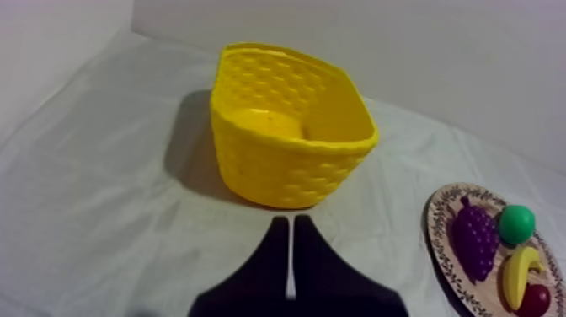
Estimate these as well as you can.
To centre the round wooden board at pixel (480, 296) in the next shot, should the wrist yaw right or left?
Right.
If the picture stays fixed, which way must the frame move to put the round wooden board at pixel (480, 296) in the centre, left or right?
Right.
